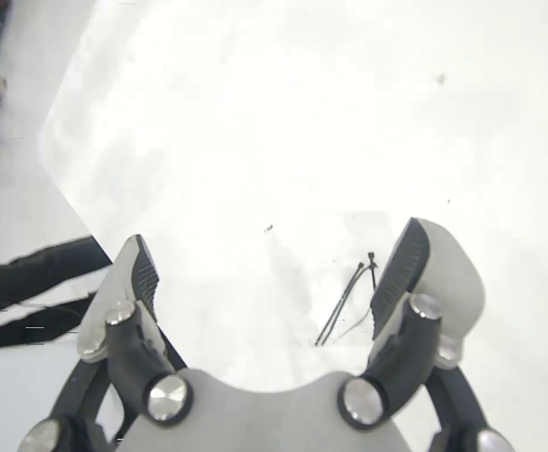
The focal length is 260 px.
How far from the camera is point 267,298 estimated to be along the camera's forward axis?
281 mm

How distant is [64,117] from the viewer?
41.7 cm

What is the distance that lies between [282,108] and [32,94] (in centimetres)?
232.4

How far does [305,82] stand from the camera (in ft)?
0.870

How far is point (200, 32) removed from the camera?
317 mm

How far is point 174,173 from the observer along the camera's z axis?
0.331 metres

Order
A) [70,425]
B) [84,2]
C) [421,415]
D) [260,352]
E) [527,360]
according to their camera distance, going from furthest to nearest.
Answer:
[84,2] → [260,352] → [421,415] → [527,360] → [70,425]

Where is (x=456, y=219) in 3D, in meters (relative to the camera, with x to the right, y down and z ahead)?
(0.152, -0.006, 0.216)

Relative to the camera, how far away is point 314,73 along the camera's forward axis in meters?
0.261

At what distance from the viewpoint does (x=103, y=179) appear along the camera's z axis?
0.383 metres

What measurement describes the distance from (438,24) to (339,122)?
10.9 centimetres

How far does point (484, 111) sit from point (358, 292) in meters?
0.184

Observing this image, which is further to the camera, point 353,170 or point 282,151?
point 282,151

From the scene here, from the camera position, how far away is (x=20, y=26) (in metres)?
1.747

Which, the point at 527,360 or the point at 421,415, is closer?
the point at 527,360

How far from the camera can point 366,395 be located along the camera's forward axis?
58 millimetres

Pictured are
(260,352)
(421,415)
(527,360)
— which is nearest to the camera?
(527,360)

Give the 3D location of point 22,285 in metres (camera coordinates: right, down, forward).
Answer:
(-0.771, 0.180, 0.766)

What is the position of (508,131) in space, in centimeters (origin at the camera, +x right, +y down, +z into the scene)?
(18.3, -7.4, 20.3)

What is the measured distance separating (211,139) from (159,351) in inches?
10.93

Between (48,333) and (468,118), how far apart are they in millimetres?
1335

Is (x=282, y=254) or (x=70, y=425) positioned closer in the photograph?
(x=70, y=425)

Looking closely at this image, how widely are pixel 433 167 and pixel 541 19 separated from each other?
0.422 feet
